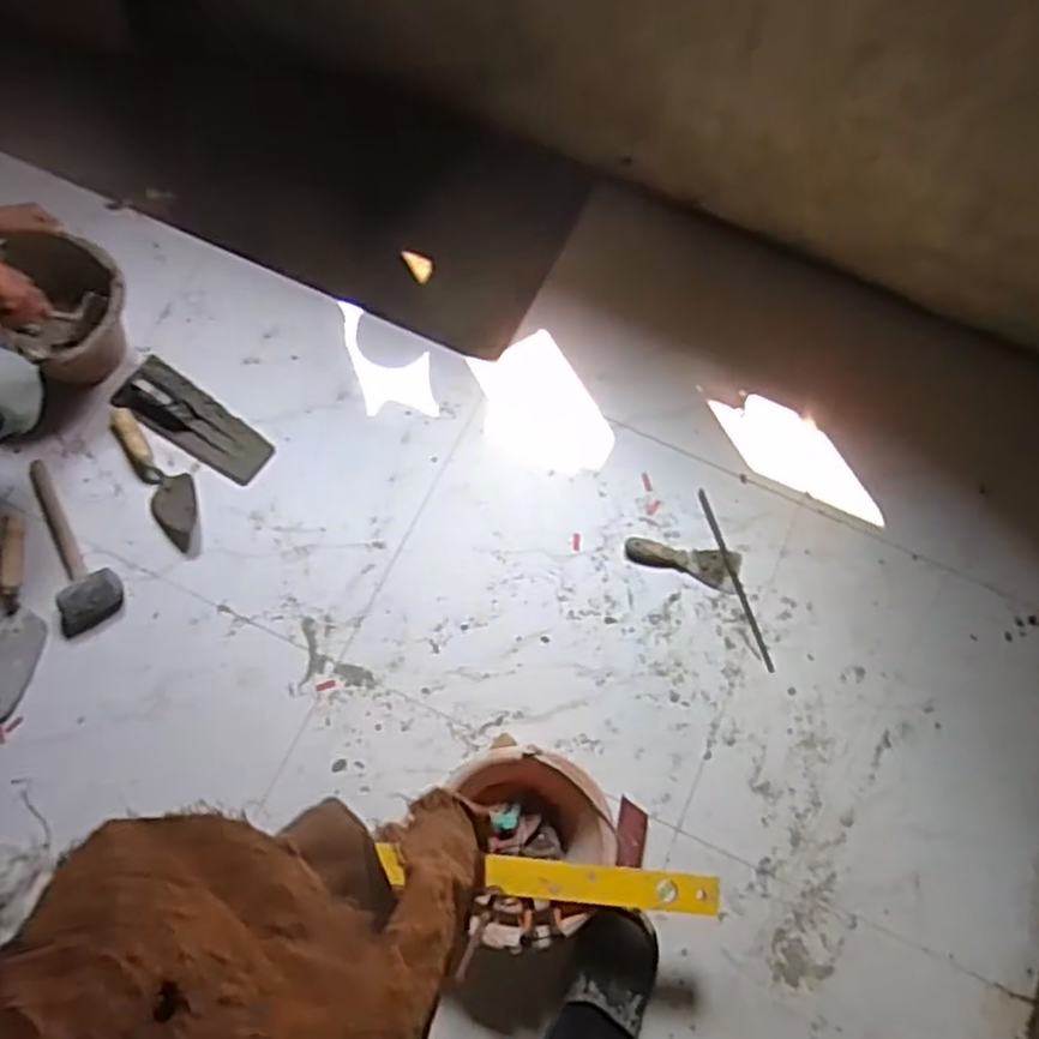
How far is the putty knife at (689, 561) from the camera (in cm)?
141.8
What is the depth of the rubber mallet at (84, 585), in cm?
136.5
